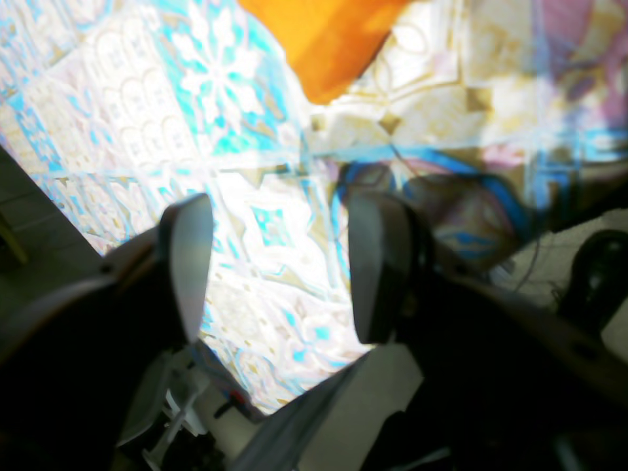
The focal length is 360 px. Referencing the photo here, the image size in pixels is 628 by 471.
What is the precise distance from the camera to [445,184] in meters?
0.138

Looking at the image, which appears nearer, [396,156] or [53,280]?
[396,156]

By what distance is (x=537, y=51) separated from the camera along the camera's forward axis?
0.103 metres

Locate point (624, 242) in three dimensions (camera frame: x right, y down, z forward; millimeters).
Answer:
(620, 14, 742)

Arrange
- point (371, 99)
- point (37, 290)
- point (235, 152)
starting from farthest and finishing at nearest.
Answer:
point (37, 290), point (235, 152), point (371, 99)

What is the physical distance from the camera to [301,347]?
0.260 metres

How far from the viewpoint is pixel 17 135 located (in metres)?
0.460

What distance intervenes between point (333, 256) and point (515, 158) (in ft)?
0.333

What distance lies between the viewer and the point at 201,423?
248.6 centimetres

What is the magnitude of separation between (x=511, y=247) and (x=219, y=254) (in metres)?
0.205

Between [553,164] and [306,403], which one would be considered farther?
[306,403]

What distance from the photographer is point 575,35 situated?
9.7 centimetres

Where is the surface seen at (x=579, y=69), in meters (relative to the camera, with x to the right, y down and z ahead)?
(0.071, -0.045, 0.099)

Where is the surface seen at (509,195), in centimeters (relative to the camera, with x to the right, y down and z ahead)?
(6.7, -1.4, 12.6)

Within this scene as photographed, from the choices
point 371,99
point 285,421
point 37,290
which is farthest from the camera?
point 37,290

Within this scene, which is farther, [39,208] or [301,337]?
[39,208]

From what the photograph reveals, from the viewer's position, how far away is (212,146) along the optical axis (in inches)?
8.44

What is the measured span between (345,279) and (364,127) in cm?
8.5

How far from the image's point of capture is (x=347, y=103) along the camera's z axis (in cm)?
14.6

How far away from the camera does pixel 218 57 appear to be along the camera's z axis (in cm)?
17.6

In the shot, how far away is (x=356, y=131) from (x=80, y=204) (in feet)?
1.400

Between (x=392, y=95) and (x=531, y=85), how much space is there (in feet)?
0.145

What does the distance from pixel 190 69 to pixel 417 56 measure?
5.08 inches
